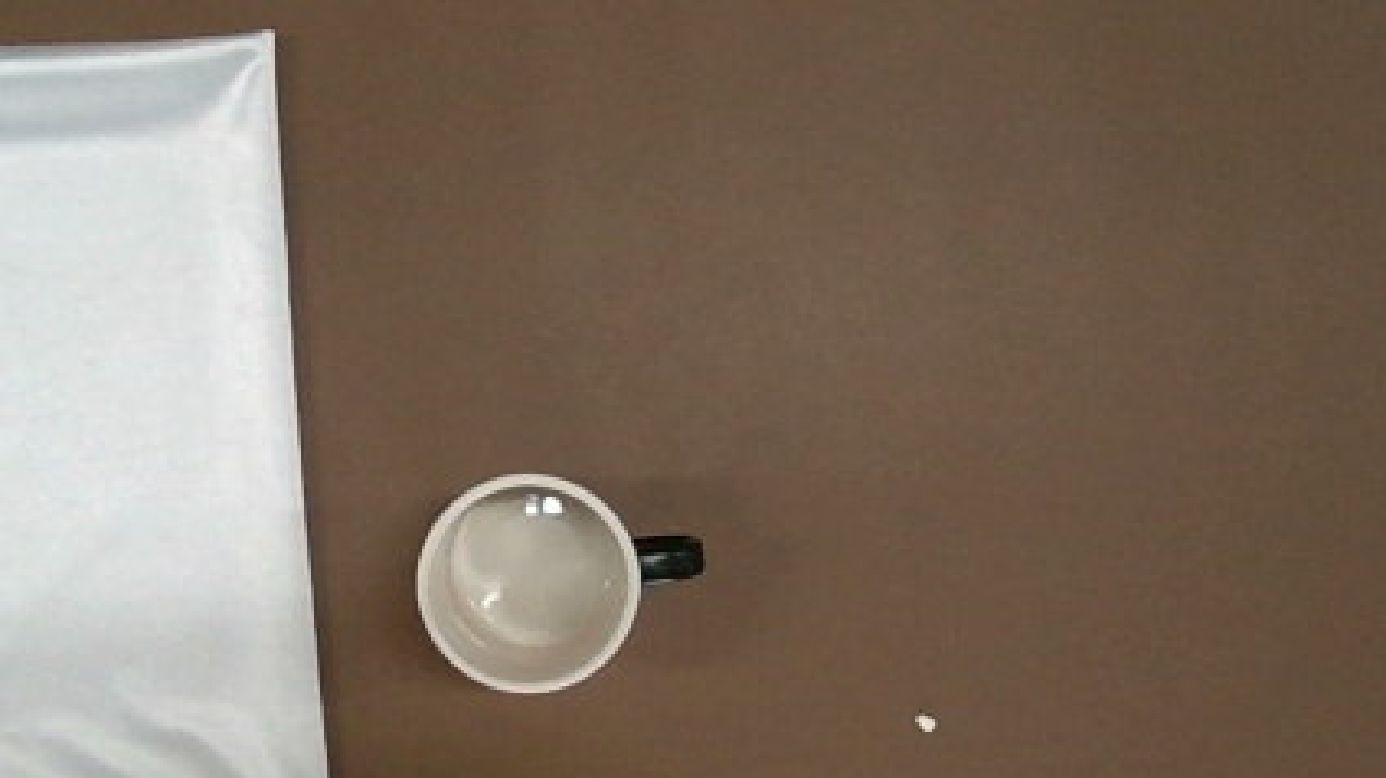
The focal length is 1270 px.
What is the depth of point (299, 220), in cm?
61.0
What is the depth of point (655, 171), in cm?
61.6
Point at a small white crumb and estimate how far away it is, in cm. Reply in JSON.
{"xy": [926, 720], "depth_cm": 64.2}
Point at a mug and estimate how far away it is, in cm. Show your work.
Position in the image: (537, 580)
Edges: (481, 680), (577, 487)
Size in the image = sqrt((577 - 481)**2 + (680 - 487)**2) = 216 px
Actual size ~ 10.4 cm
Distance = focal length * actual size / size in the image = 1270 * 10.4 / 216 = 61.1 cm
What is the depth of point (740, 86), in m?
0.614
